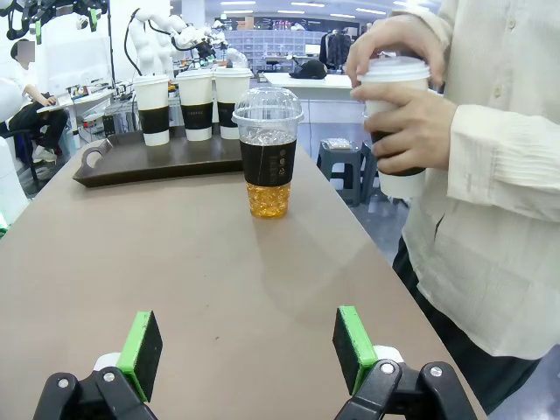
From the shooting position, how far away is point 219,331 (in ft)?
0.92

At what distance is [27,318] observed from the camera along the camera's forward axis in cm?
26.7

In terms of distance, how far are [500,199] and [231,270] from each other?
0.953ft

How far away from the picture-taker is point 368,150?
2.19m

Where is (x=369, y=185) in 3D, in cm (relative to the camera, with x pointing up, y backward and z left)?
(23.0, -226.9, -66.0)

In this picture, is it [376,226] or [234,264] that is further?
[376,226]

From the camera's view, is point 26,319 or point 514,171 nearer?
point 514,171

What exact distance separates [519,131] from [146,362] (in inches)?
12.21

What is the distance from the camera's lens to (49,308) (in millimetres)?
284

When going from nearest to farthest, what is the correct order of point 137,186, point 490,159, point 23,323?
point 490,159 < point 23,323 < point 137,186

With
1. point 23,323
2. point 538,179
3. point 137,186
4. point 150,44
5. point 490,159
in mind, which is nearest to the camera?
point 538,179

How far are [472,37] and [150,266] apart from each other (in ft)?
1.56

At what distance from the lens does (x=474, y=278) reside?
1.071 ft

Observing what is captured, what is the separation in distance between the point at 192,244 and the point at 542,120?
0.42 metres

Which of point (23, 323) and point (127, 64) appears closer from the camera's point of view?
point (23, 323)

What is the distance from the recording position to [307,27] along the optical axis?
5320 millimetres

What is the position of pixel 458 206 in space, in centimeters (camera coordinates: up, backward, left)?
(1.2, -34.2, -21.5)

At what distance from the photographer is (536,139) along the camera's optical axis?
20.3 centimetres

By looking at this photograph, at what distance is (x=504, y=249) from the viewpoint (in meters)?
0.29

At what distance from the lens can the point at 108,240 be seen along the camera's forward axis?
1.324ft

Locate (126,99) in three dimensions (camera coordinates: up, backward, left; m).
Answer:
(0.947, -2.220, 1.235)

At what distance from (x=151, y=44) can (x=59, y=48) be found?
0.76 m

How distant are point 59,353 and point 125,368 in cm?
24.4
